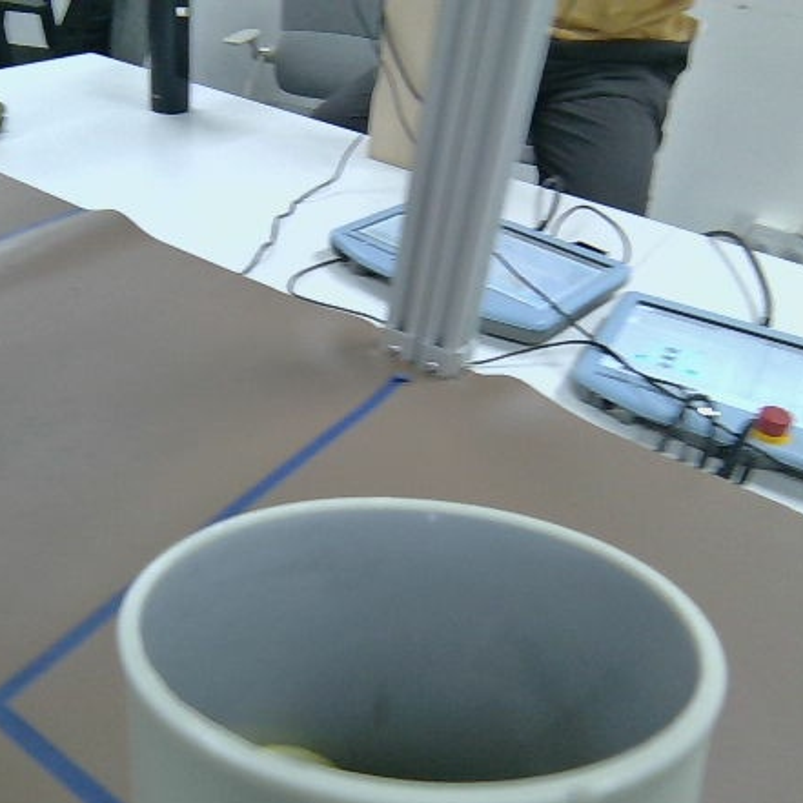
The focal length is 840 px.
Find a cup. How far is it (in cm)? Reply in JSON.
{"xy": [507, 687], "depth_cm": 16.7}
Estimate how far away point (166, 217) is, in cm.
108.5
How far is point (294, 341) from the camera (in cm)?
65.2
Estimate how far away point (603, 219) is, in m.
1.176
